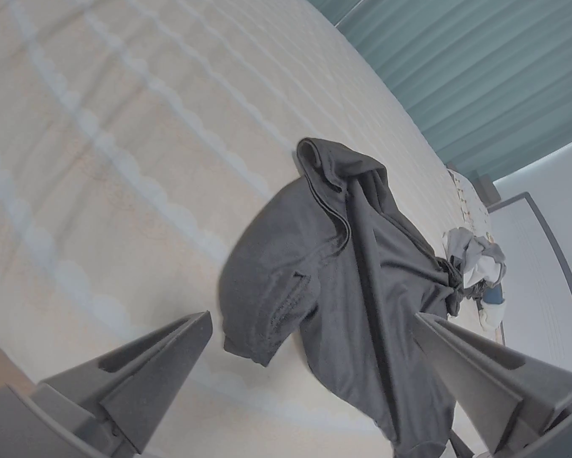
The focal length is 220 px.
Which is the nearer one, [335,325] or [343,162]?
[335,325]

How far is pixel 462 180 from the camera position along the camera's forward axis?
3.563 feet

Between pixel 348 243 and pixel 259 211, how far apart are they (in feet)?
0.373

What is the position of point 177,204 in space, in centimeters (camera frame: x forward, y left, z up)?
(15.1, 7.9, 1.7)

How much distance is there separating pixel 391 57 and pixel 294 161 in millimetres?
1503

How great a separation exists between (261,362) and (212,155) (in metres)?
0.166

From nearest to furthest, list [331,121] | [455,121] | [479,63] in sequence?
[331,121]
[479,63]
[455,121]

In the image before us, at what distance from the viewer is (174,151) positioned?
0.161 metres

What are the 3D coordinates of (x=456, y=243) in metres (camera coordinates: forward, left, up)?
(0.486, -0.457, -0.046)

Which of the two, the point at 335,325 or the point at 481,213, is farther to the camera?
the point at 481,213

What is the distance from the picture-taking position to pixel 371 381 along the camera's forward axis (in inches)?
7.53

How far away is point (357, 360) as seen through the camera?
0.191 meters

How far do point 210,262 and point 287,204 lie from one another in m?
0.086

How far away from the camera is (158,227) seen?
0.452ft

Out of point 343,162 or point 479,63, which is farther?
point 479,63

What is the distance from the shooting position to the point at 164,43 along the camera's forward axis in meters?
0.181

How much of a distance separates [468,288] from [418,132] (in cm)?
90.6

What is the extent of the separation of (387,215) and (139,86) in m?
0.358

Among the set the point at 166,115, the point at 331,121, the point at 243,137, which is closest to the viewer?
the point at 166,115

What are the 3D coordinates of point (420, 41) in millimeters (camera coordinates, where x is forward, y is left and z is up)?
(931, -825, 1184)

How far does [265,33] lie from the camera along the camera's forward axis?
0.328 metres

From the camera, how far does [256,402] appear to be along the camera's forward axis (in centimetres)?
13.1

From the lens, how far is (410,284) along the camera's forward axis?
0.304 meters
